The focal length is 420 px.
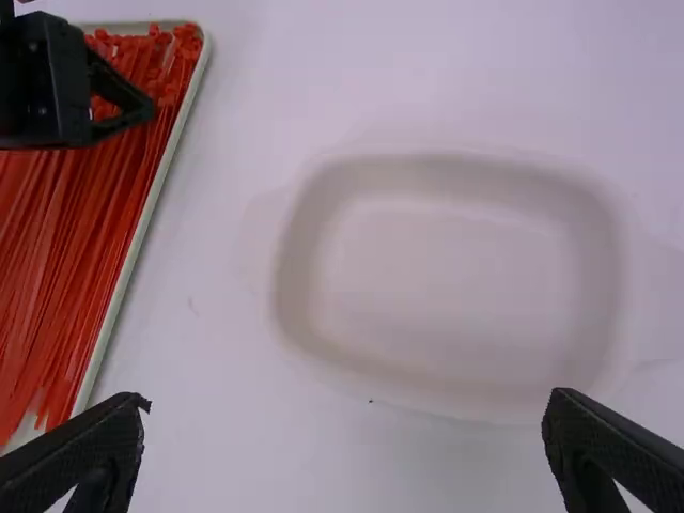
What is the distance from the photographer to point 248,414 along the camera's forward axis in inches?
10.42

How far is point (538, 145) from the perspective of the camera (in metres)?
0.27

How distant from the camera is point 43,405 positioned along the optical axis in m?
0.29

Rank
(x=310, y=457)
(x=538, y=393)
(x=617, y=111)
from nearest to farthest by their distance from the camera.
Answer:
(x=538, y=393)
(x=310, y=457)
(x=617, y=111)

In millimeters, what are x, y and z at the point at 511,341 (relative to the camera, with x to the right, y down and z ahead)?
(96, 46, 239)

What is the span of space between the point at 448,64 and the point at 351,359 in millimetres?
225

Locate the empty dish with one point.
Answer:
[449, 278]

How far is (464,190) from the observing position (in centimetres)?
26.3

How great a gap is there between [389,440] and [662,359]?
0.14 meters

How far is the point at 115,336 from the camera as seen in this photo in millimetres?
303

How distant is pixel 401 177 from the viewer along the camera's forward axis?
0.27m

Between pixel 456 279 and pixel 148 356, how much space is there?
217 mm

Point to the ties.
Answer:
(53,236)

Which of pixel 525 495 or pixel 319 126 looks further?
pixel 319 126

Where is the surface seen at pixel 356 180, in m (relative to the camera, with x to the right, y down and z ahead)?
(0.008, -0.053, 0.272)

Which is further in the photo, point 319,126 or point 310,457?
point 319,126

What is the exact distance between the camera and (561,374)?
221mm

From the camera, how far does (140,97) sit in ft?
1.00

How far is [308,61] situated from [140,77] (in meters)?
0.14
